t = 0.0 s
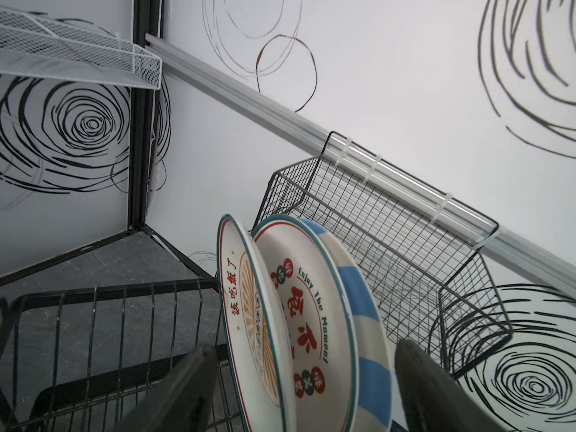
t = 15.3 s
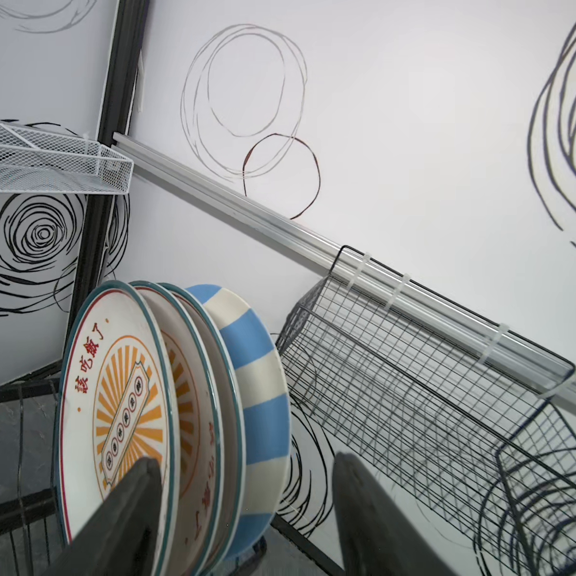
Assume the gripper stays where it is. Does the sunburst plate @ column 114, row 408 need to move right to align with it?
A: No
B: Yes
B

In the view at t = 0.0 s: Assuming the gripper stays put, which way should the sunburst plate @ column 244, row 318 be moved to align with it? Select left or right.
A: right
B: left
A

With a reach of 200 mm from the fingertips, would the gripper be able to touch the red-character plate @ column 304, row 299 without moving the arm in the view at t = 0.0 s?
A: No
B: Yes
B

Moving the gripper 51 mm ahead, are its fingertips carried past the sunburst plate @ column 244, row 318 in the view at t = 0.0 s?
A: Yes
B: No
B

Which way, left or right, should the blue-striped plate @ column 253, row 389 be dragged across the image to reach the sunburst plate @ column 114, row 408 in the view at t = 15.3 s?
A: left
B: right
A

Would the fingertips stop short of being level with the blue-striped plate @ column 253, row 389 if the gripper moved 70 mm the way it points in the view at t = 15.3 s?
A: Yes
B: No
A

